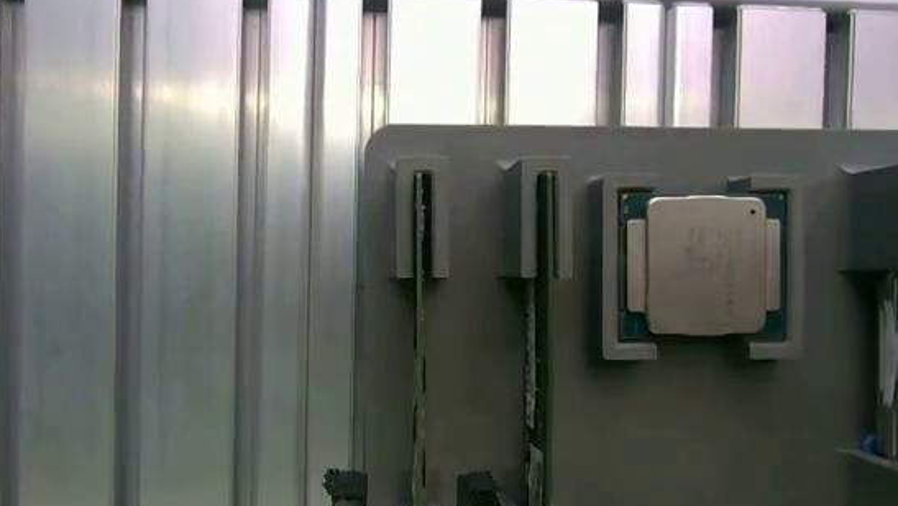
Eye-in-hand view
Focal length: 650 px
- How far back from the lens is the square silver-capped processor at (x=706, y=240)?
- 19.8 centimetres
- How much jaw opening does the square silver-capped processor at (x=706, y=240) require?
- 3.7 centimetres
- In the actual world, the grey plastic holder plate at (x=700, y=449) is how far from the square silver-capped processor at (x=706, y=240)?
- 7.0 centimetres
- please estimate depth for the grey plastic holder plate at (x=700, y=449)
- 21.3 centimetres
